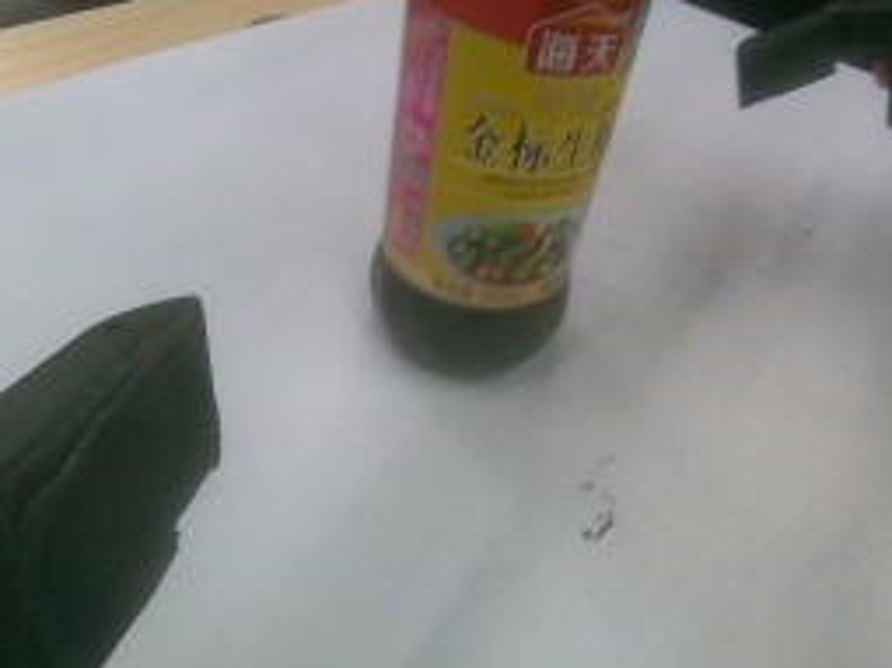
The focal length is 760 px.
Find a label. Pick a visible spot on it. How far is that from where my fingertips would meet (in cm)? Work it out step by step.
Where the fingertips would meet: at (558, 323), depth ≈ 11.2 cm
Label: at (519, 40), depth ≈ 16.9 cm
Ahead = object depth - fingertip depth = 16.9 - 11.2 = 5.7 cm
Right of the fingertips ≈ -0.3 cm
Down from the fingertips ≈ -6.0 cm
Total distance = √(ahead² + right² + down²) = √(5.7² + (-0.3)² + (-6.0)²) = 8.3 cm
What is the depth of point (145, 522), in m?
0.073
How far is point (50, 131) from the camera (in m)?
0.309
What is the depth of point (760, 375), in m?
0.273
